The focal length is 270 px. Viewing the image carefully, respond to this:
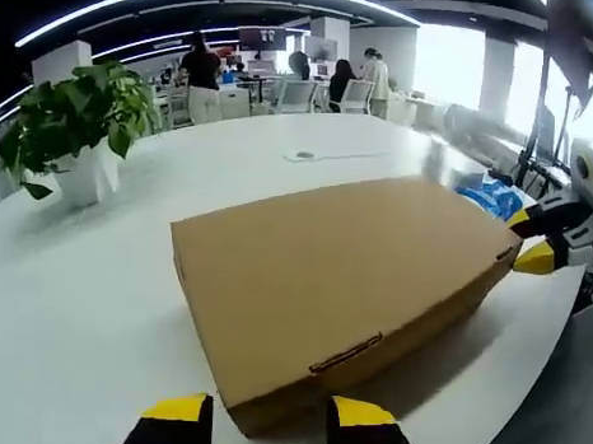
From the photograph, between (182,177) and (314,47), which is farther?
(314,47)

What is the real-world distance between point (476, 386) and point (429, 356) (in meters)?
0.060

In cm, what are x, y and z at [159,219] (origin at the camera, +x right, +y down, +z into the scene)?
(-21.1, -1.1, 38.1)

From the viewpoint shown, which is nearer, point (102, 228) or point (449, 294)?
point (449, 294)

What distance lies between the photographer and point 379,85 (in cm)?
310.5

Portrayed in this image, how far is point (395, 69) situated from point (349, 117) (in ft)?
15.427

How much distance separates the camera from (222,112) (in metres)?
2.774

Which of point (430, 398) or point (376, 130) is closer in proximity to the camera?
point (430, 398)

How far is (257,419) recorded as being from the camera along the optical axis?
0.103 m

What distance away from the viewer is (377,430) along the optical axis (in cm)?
6.7

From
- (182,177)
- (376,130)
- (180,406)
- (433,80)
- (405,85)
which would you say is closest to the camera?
(180,406)

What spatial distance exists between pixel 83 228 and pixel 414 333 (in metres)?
0.507

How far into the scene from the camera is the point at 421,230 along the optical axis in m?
0.194

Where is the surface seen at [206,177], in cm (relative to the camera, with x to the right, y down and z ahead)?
(-17.6, -9.4, 51.4)

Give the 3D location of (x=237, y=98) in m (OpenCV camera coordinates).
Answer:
(-0.632, -1.450, 2.815)

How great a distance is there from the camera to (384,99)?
336.9 cm

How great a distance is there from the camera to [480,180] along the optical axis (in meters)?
0.496

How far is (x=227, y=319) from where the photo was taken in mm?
121

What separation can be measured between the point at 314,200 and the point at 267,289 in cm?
10.1

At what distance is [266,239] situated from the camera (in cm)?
17.3

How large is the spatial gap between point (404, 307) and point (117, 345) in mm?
247

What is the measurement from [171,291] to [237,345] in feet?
0.600

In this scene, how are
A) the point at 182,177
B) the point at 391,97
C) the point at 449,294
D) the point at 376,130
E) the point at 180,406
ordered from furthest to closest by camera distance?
the point at 391,97 > the point at 376,130 > the point at 182,177 > the point at 449,294 > the point at 180,406
